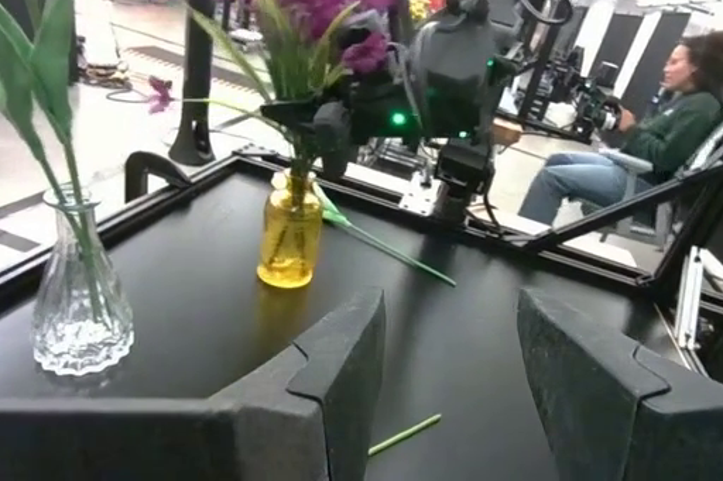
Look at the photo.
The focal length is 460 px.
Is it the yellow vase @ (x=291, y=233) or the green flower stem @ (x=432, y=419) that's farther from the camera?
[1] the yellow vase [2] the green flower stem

[1]

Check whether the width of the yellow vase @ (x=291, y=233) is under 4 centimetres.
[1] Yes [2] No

[2]

